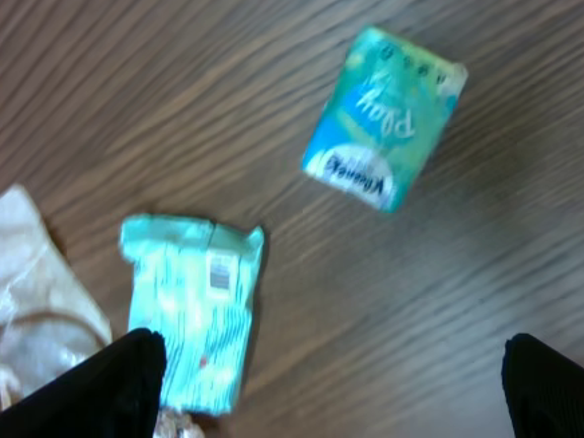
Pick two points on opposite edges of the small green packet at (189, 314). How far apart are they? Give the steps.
True size ≈ 7.1 cm
Endpoints: (131, 306), (250, 324)
Apparent size = sqrt((250 - 131)^2 + (324 - 306)^2) = 120 px
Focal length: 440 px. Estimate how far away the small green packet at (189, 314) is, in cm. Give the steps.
Depth = focal length * true size / apparent size = 440 * 7.1 / 120 = 26.0 cm
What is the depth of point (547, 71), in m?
0.202
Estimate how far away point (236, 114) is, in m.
0.233
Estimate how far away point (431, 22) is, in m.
0.204
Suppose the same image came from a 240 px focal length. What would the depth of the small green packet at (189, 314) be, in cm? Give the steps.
Depth = focal length * true size / apparent size = 240 * 7.1 / 120 = 14.2 cm
